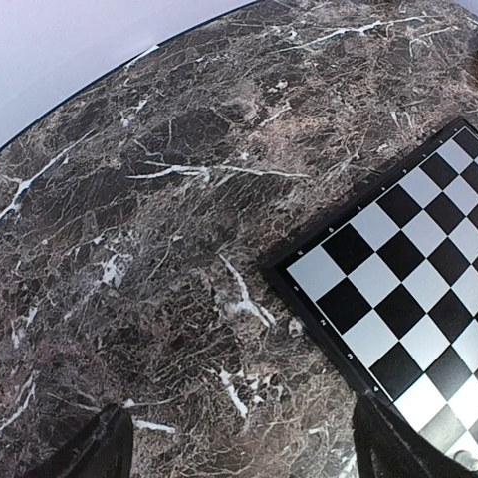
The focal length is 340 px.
How much lateral travel brings the tool tip in line with the pawn at (464,457)? [cm] Positive means right.
=> 16.6
What forward distance along the gripper's axis separates the fingertips from the pawn at (464,457)? [cm]
=> 3.5
